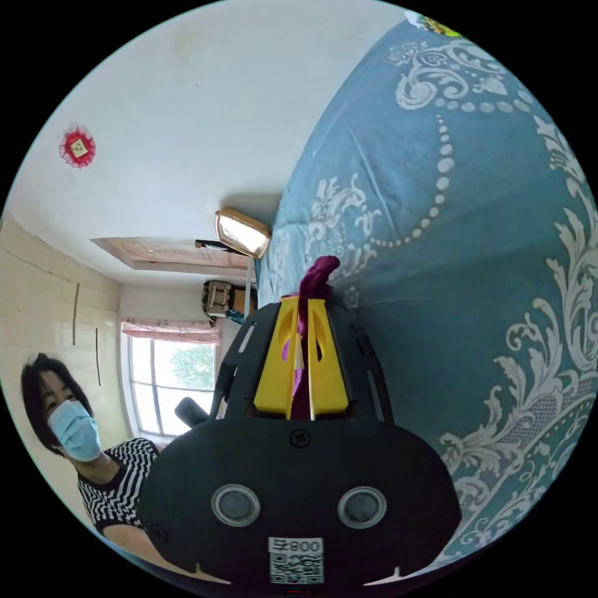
Question: does the surface at (169, 251) sit closer to the lens than the surface at (402, 340) does
Options: Yes | No
Answer: No

Question: How far from the camera would you say the surface at (197, 316) is?
Options: 462.8 centimeters | 319.6 centimeters
Answer: 319.6 centimeters

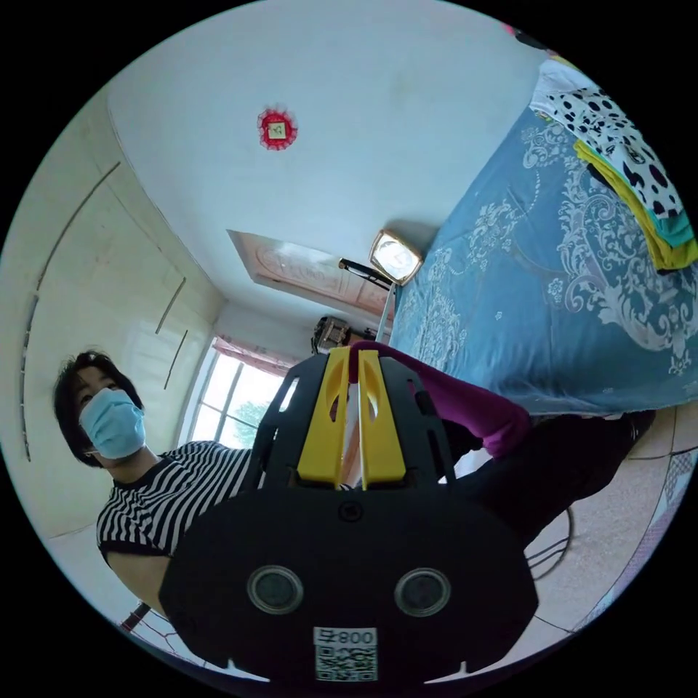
Question: does the surface at (269, 331) sit closer to the lens than the surface at (523, 379) does
Options: No | Yes
Answer: No

Question: How far from the camera would you say the surface at (479, 211) is?
Options: 102.9 centimeters | 65.9 centimeters
Answer: 65.9 centimeters

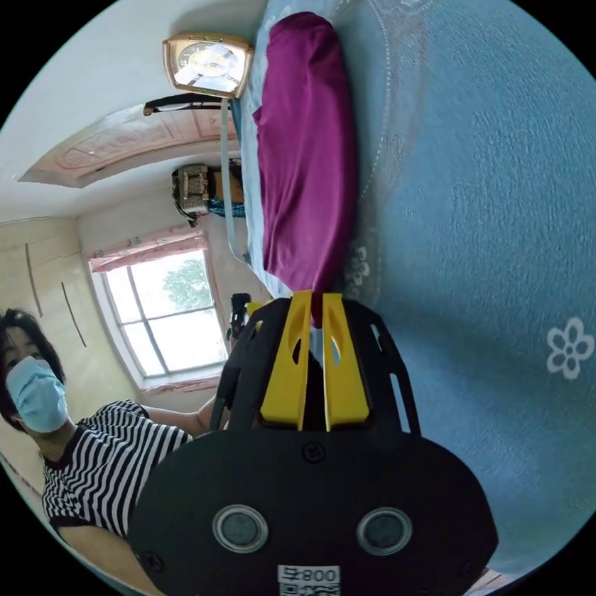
Question: does the surface at (172, 393) sit closer to the lens than the surface at (213, 195) does
Options: Yes | No
Answer: No

Question: How far from the camera would you say the surface at (194, 269) is?
Options: 2895.8 centimeters | 328.7 centimeters | 1402.1 centimeters | 678.8 centimeters
Answer: 328.7 centimeters

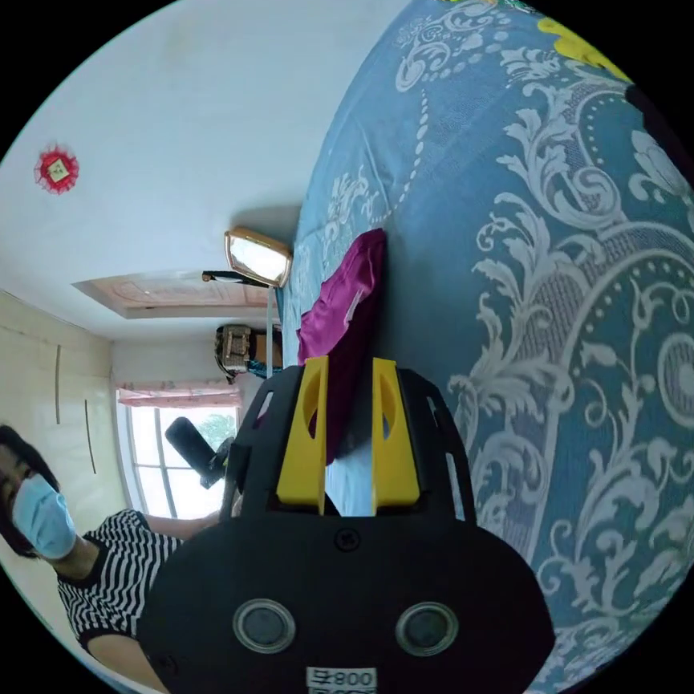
Question: does the surface at (522, 389) sit closer to the lens than the surface at (355, 242) does
Options: Yes | No
Answer: Yes

Question: How far from the camera would you say the surface at (493, 185) is?
Options: 24.3 centimeters | 11.7 centimeters
Answer: 11.7 centimeters

